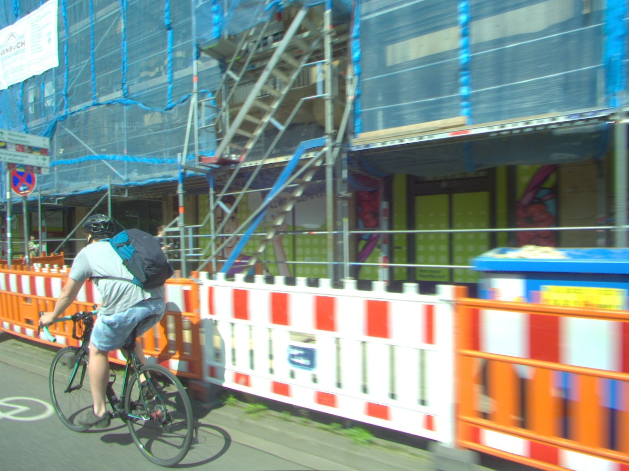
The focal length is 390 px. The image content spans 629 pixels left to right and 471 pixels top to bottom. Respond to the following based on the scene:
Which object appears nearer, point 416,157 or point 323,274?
point 416,157

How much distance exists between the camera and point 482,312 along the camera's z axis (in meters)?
7.09

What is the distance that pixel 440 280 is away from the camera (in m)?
8.01

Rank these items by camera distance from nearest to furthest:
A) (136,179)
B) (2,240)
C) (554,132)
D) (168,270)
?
(168,270) → (554,132) → (136,179) → (2,240)

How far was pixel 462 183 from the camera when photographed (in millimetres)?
7679

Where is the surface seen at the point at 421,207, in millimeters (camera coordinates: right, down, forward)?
(2241, -554, 8200)

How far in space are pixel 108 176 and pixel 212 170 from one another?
3834mm

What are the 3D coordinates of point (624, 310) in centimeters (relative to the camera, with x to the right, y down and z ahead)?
(193, 45, 248)

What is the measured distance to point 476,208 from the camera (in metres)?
7.66

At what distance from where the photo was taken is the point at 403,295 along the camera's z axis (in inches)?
317

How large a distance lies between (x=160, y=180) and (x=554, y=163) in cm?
698

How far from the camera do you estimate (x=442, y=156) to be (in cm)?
539

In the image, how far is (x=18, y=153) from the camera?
21.4 ft

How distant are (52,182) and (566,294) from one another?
38.1 ft

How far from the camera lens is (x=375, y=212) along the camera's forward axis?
26.4 feet

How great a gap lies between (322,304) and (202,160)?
375cm

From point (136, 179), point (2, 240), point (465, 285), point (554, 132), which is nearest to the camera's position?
point (554, 132)

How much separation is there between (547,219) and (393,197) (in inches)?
106

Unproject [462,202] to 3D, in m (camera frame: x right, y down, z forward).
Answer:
(2.93, -0.63, 7.80)

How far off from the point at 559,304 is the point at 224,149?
5.18 meters

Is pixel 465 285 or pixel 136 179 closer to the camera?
pixel 465 285

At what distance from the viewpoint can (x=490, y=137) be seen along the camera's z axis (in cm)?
498
